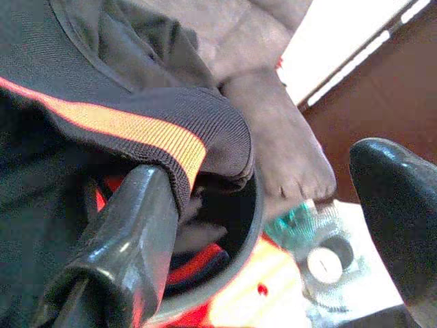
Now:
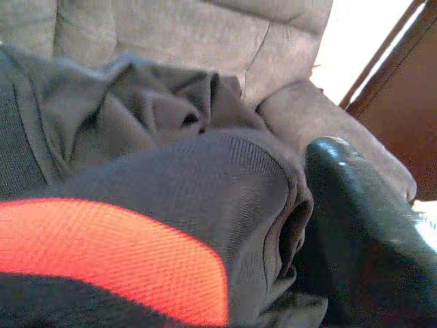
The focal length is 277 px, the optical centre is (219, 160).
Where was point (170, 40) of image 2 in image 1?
out of view
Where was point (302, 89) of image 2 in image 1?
[265, 77]
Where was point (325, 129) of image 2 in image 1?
[275, 119]
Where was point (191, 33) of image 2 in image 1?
out of view
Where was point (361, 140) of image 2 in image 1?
[303, 136]
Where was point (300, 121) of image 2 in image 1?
[255, 106]
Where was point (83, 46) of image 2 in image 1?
out of view
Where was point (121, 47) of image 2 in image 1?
out of view
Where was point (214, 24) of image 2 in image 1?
out of view
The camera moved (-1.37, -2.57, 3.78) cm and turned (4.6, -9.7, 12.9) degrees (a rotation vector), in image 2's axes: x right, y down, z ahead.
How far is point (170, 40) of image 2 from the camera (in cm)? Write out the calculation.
In image 1: out of view, so can't triangulate
Depth ≈ 78.2 cm
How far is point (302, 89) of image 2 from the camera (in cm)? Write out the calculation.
In image 1: (265, 77)
Lens distortion: small
Without the rotation = (265, 77) rotated by (-4.6, 9.7, -12.9) degrees = (295, 84)
Disparity in x = 295 - 302 = -7 px, too small to triangulate
Depth ≈ 100.6 cm
